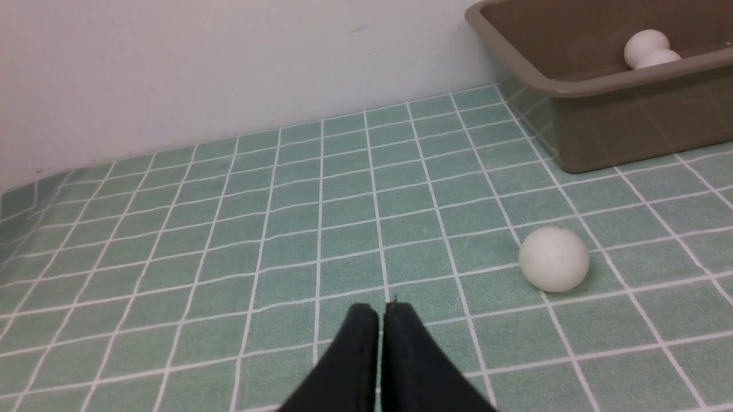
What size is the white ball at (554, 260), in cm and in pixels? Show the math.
Physical span ≈ 3.9 cm
Edge pixels: (539, 228), (569, 289)
Span in the image = √((569 − 539)² + (289 − 228)²) = 68 px
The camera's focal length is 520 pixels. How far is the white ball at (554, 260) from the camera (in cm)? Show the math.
Depth = focal length × physical span / span in the image = 520 × 3.9 / 68 = 29.8 cm
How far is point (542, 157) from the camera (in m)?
0.43
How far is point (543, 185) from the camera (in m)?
0.40
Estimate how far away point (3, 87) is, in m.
0.51
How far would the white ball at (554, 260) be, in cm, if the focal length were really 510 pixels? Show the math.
Depth = focal length × physical span / span in the image = 510 × 3.9 / 68 = 29.2 cm
